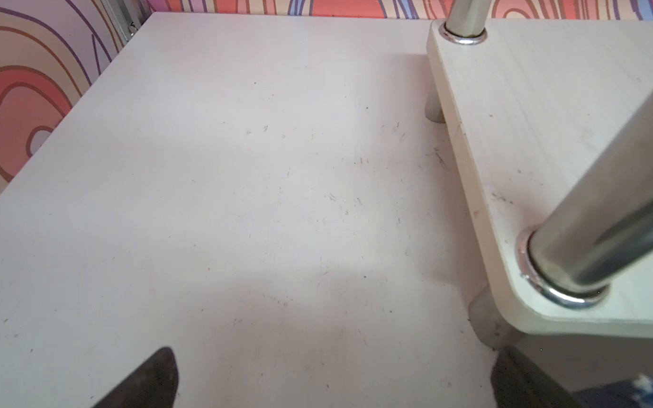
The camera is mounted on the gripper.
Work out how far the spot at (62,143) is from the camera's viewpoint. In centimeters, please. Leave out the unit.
25.5

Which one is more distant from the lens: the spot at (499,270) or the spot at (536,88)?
spot at (536,88)

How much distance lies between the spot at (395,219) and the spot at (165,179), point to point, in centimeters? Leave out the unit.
16.5

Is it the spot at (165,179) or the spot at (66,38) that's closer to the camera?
spot at (165,179)

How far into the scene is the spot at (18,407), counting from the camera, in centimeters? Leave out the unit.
15.5

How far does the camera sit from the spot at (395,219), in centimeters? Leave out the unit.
20.7

